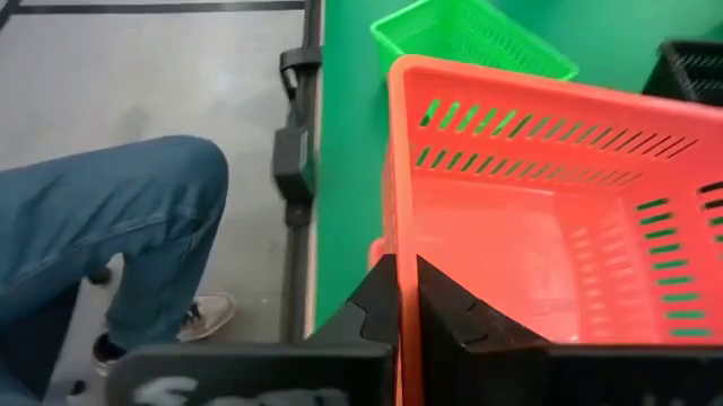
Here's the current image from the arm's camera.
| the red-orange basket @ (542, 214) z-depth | 17.9 cm |
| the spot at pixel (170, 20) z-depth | 163.7 cm |
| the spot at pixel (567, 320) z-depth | 16.4 cm |
